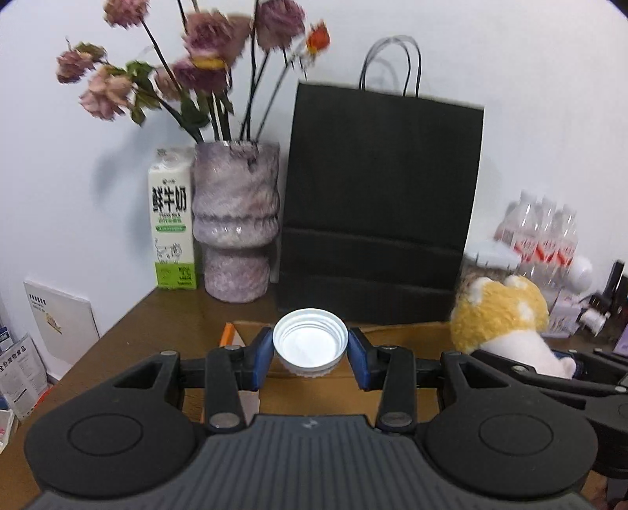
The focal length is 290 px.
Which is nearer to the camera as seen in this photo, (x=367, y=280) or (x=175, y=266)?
(x=367, y=280)

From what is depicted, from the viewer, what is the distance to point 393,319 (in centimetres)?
41.5

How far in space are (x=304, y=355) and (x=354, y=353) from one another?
0.077ft

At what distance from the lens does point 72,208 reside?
543 millimetres

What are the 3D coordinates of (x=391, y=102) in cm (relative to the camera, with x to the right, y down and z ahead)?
(10.1, -20.6, 32.5)

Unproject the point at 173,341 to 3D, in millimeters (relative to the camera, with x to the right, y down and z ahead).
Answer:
(-177, 101, 338)

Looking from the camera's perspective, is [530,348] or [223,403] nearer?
[223,403]

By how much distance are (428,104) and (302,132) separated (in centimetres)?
16.9

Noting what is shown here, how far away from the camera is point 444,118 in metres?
0.31

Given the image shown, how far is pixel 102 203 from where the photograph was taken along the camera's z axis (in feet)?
1.74

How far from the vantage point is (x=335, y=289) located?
1.349ft

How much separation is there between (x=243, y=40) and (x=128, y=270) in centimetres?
55.0

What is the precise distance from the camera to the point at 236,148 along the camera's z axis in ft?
1.13

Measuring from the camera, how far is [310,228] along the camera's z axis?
38.8cm

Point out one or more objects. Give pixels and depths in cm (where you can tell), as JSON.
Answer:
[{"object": "toy", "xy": [498, 318], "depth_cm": 15.6}, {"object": "milk carton", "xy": [170, 223], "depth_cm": 42.1}, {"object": "white lid", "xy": [309, 345], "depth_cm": 13.5}, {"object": "brown worktop", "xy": [165, 321], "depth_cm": 37.5}, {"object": "cardboard box", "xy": [396, 341]}, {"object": "black paper bag", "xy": [376, 204], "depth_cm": 37.0}]

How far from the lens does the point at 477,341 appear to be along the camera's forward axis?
0.539 ft

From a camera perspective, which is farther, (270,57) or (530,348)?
(270,57)

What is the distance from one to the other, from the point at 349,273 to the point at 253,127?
0.922 ft
